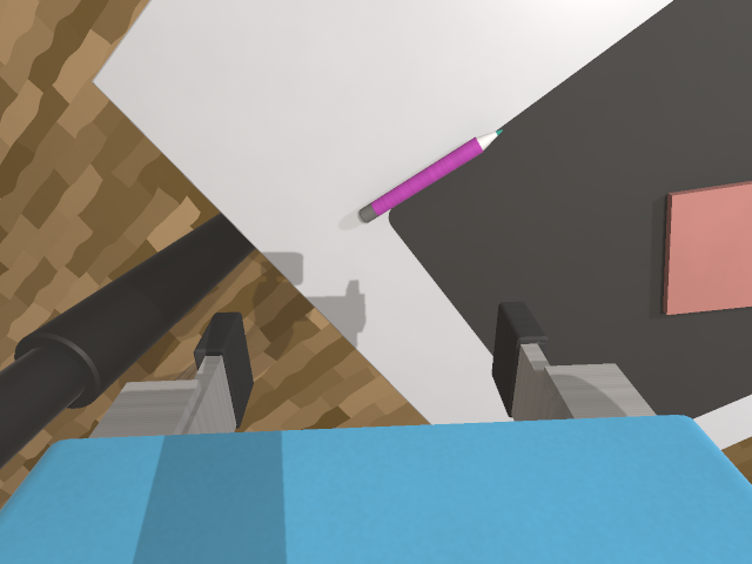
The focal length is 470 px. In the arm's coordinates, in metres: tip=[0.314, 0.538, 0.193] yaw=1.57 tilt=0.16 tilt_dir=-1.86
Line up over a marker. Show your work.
Marker: at (427, 176)
Where the gripper would land: (419, 162)
Gap right in the image ≈ 0.006 m
Gap up in the image ≈ -0.008 m
Image right, in the arm's axes = (cos(yaw), sin(yaw)) = (cos(1.57), sin(1.57)) = (0.001, 1.000)
Image up, in the arm's axes = (-sin(yaw), cos(yaw)) = (-1.000, 0.001)
Move = gap right * image right + gap up * image up = 0.006 * (0.001, 1.000) + (-0.008) * (-1.000, 0.001) = (0.008, 0.006) m
Goal = tip + move = (0.314, 0.538) + (0.008, 0.006) = (0.322, 0.544) m
Distance to move = sqrt(0.008^2 + 0.006^2) = 0.010 m
Lined up before the move (within 0.02 m)? 0.010 < 0.02, so yes
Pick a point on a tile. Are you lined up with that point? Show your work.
Tile: at (709, 249)
Where the gripper would land: (419, 162)
Gap right in the image ≈ 0.214 m
Gap up in the image ≈ -0.063 m
Image right, in the arm's axes = (cos(yaw), sin(yaw)) = (cos(1.57), sin(1.57)) = (0.001, 1.000)
Image up, in the arm's axes = (-sin(yaw), cos(yaw)) = (-1.000, 0.001)
Move = gap right * image right + gap up * image up = 0.214 * (0.001, 1.000) + (-0.063) * (-1.000, 0.001) = (0.063, 0.214) m
Goal = tip + move = (0.314, 0.538) + (0.063, 0.214) = (0.377, 0.752) m
Distance to move = sqrt(0.063^2 + 0.214^2) = 0.223 m
Lined up (within 0.02 m)? 0.223 >= 0.02, so no
